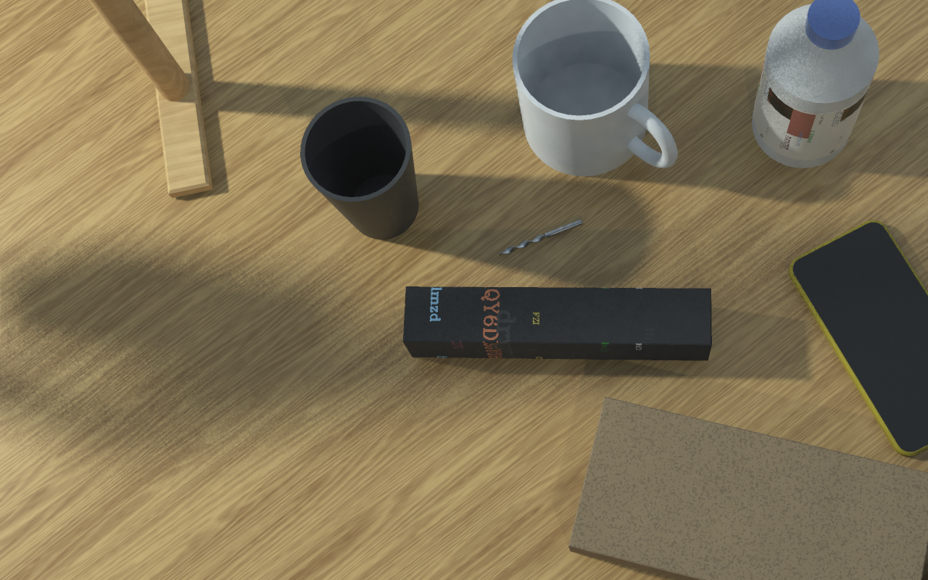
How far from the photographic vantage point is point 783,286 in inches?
36.95

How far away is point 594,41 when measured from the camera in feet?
3.15

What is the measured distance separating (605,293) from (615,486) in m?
0.12

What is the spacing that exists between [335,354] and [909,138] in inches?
16.44

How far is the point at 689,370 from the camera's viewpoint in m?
0.93

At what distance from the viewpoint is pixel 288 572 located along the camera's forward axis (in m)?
0.92

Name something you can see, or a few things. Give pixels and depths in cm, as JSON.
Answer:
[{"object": "bottle", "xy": [813, 83], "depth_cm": 84.8}, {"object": "phone", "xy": [873, 325], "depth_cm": 91.6}]

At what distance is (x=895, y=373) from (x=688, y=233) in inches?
6.42

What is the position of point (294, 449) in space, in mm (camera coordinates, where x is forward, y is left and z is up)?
(944, 114, -107)

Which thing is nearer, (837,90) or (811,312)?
(837,90)

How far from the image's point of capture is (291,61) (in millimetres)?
1025

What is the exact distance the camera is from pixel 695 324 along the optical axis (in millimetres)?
893

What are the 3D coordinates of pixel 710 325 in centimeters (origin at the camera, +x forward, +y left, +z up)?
(89.2, -15.6, -2.2)

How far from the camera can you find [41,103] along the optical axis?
103.8cm

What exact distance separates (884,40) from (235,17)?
0.47 meters

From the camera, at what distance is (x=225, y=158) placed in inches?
39.74

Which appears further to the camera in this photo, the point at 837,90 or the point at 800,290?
the point at 800,290

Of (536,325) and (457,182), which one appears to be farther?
(457,182)
